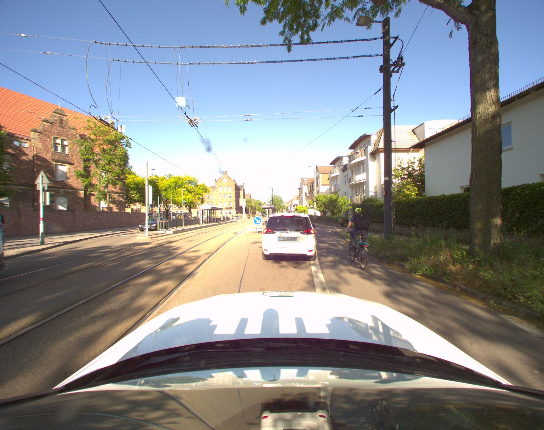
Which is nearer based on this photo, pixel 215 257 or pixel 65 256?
pixel 215 257

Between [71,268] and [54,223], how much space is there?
17315 mm

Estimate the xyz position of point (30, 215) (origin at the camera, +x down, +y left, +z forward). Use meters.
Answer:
(0.10, 19.00, 15.76)

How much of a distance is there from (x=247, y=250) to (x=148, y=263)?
3749mm

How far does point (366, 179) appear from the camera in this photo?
25.4 metres

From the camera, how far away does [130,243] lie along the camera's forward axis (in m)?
12.0

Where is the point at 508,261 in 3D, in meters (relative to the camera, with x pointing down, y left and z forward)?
(0.99, -4.94, 4.32)

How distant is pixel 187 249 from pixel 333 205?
2230cm

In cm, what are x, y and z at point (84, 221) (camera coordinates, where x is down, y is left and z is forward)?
(82, 1999, 2125)

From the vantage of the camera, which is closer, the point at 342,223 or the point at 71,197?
the point at 342,223

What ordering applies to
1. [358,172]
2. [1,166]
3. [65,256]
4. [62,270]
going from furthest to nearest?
[358,172], [1,166], [65,256], [62,270]

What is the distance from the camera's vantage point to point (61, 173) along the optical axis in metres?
30.8

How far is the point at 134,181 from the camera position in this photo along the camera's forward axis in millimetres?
55315

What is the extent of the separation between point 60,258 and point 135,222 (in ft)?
87.1

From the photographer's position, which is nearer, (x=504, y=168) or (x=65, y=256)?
(x=65, y=256)

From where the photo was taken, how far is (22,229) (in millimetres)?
5709

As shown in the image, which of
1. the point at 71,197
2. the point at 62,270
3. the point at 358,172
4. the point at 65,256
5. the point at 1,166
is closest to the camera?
the point at 62,270

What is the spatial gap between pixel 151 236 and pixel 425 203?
17411 mm

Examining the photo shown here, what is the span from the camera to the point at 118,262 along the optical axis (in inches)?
279

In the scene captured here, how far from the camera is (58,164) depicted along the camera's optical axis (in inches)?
1200

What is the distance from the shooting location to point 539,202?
6.25 m

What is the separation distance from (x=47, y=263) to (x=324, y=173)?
4832cm

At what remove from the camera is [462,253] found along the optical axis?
4.75 meters
